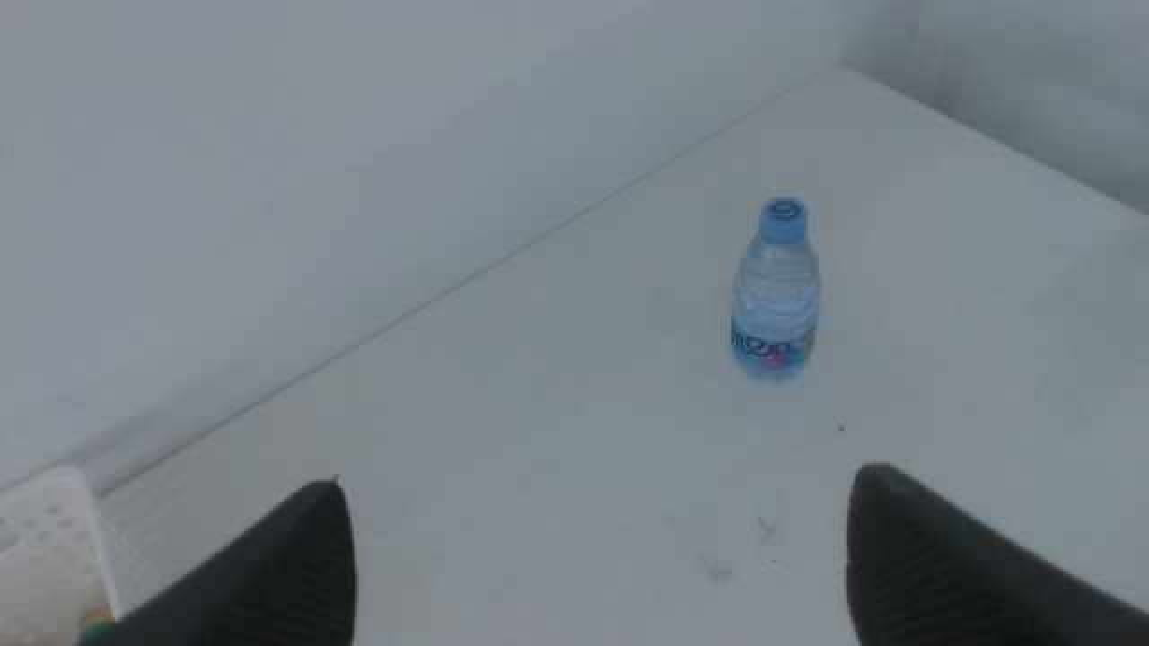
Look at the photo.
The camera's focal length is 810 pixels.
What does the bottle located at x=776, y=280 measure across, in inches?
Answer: 2.3 in
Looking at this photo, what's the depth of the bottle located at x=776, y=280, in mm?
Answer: 564 mm
